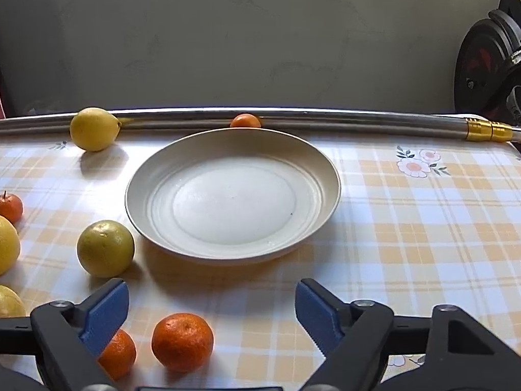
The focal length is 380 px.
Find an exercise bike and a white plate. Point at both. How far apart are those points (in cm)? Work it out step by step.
Exercise bike: pixel (502, 59), depth ~ 81.3 cm
White plate: pixel (318, 182), depth ~ 35.2 cm
Gap in the image plane ~ 84.4 cm
Depth gap = 81.3 - 35.2 = 46.1 cm
Distance = sqrt(gap in the image plane**2 + depth gap**2) = sqrt(84.4**2 + 46.1**2) = 96.2 cm
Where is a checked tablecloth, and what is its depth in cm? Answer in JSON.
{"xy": [441, 252], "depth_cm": 27.6}
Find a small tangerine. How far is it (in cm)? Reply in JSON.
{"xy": [246, 120], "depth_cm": 43.1}
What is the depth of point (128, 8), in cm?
133.8
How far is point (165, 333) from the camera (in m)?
0.213
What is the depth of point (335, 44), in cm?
128.6
